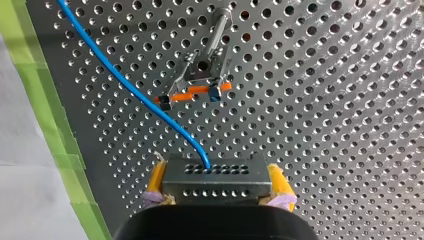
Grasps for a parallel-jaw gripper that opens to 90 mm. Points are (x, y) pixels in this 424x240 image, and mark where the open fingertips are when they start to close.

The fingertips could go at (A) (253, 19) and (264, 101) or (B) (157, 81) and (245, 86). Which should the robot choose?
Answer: B

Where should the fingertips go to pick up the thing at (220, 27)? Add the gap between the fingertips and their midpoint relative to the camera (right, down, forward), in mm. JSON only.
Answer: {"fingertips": [[193, 46], [207, 100]], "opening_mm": 32, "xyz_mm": [-7, -30, 170]}

